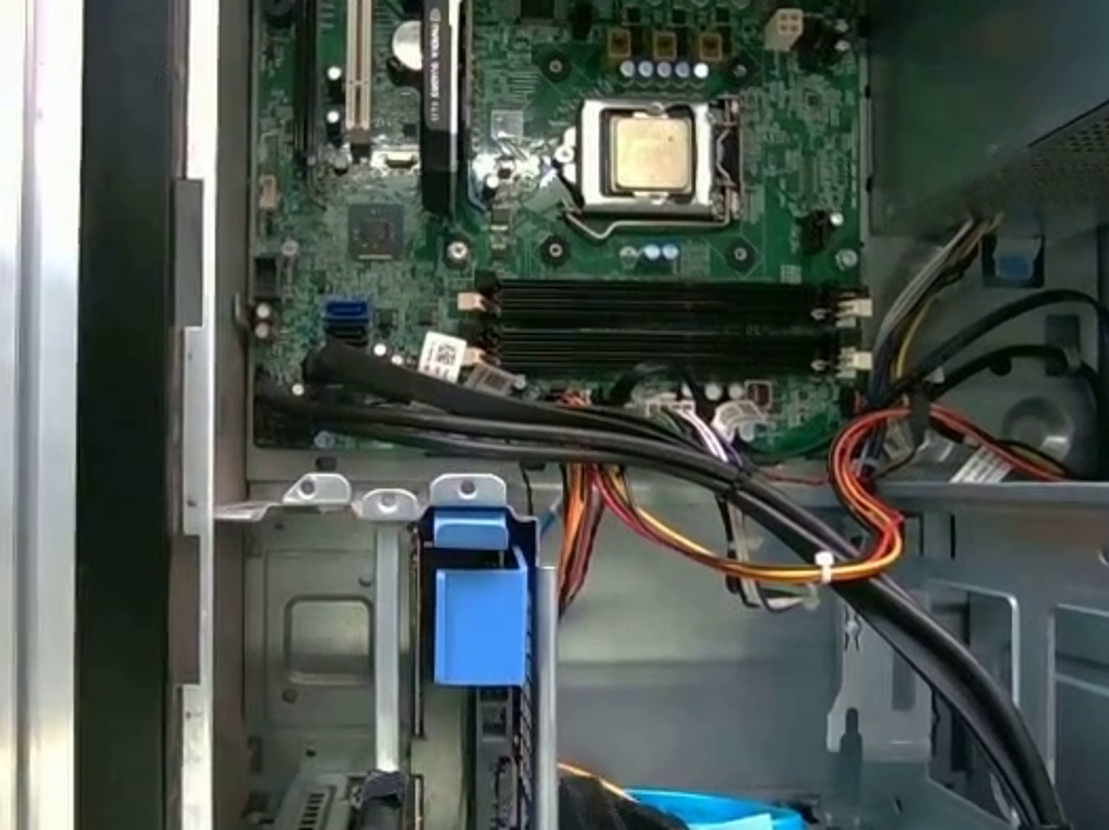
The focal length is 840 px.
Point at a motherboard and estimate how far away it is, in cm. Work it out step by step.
Position in the image: (549, 178)
Edge pixels: (254, 193), (859, 207)
Span in the image = sqrt((859 - 254)**2 + (207 - 193)**2) = 605 px
True span ~ 24.3 cm
Distance from the camera = focal length * true span / span in the image = 840 * 24.3 / 605 = 33.7 cm
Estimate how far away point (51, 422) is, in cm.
34.1
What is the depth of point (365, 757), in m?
0.339
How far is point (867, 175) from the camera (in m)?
0.343
